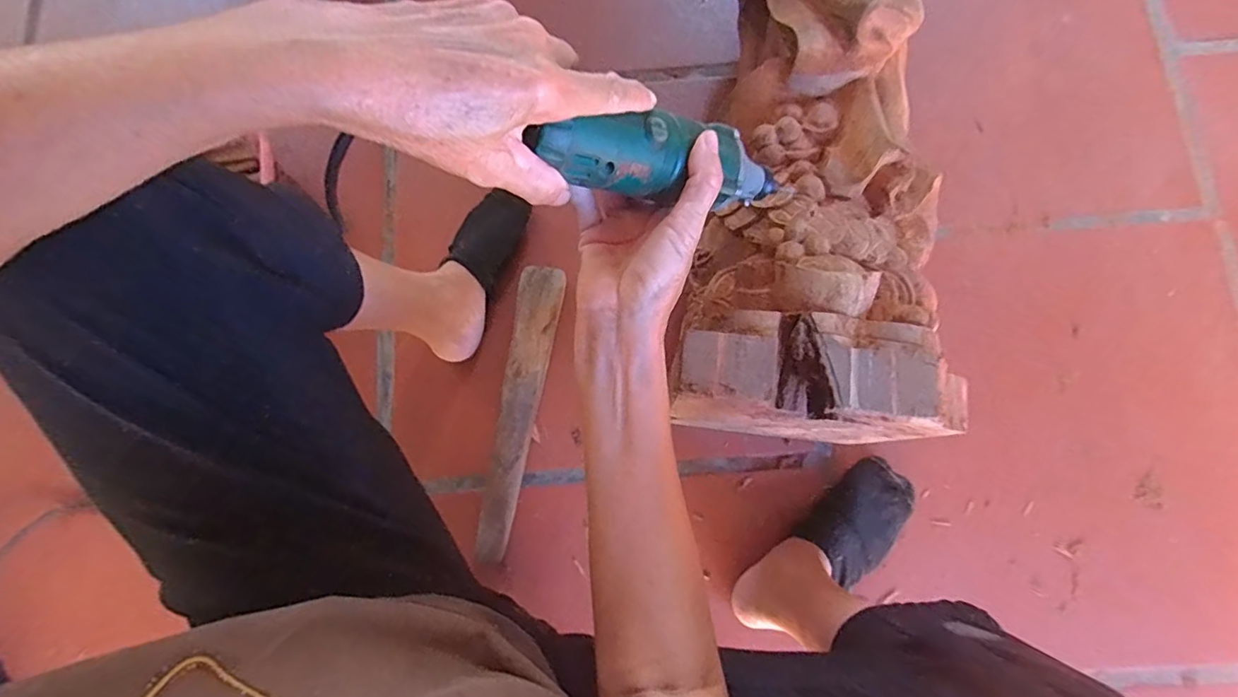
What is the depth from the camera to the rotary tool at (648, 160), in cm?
33.4
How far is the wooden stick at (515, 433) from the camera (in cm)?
64.5
